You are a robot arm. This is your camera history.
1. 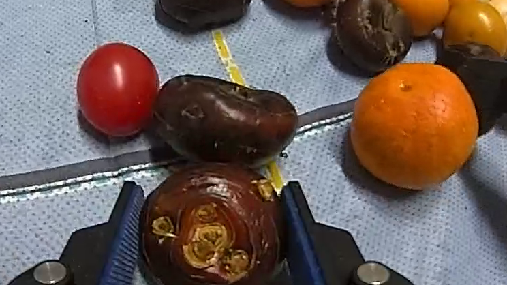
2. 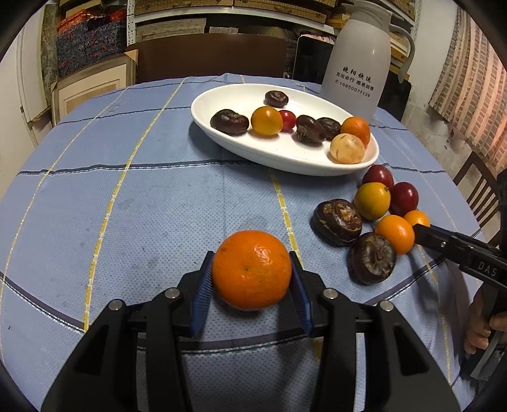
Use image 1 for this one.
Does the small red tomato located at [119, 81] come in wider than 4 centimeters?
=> No
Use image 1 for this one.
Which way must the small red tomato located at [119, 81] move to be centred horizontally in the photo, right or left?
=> Right
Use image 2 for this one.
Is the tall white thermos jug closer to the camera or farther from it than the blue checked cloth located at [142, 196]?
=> Farther
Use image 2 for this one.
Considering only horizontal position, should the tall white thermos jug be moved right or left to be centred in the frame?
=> Left
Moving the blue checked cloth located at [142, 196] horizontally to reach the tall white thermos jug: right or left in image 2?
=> Right
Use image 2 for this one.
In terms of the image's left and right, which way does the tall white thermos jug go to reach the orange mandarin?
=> Left
